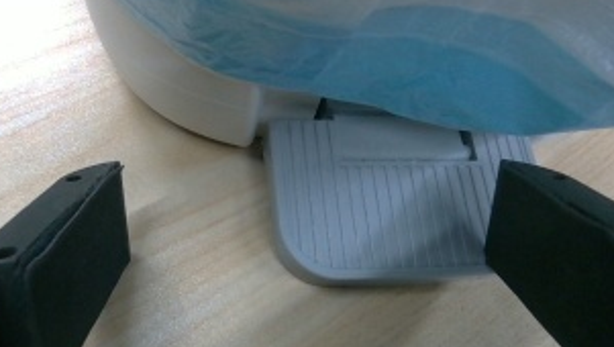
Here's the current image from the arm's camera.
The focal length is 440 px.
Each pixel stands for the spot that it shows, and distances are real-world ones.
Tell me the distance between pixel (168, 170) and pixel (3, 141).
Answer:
43 millimeters
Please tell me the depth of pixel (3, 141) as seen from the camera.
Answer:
107 millimeters
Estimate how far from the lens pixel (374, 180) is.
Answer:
111 millimeters
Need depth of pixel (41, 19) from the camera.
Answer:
127 millimeters
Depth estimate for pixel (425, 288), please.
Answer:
113 millimeters
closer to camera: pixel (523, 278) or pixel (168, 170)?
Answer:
Pixel (523, 278)
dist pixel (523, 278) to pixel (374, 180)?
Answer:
39 millimeters
